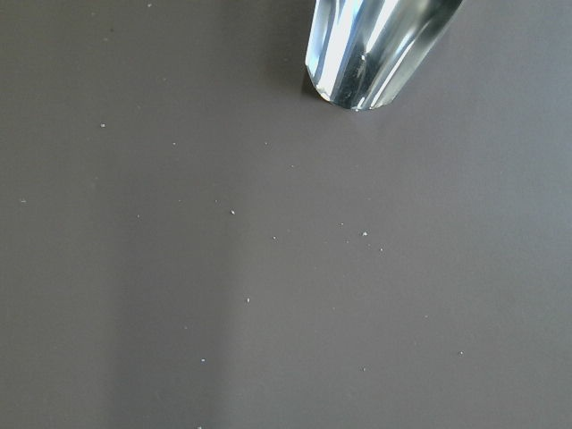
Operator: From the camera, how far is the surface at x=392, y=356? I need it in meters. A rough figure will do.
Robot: about 0.33 meters
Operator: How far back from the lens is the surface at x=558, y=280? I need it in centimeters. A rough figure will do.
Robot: about 32 centimeters
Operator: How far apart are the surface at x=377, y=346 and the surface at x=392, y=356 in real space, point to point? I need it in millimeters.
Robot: about 15 millimeters
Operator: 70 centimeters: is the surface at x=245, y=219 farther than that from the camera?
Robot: nope
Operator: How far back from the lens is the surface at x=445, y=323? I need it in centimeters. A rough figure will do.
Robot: about 33 centimeters
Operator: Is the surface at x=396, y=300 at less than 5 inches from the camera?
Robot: nope
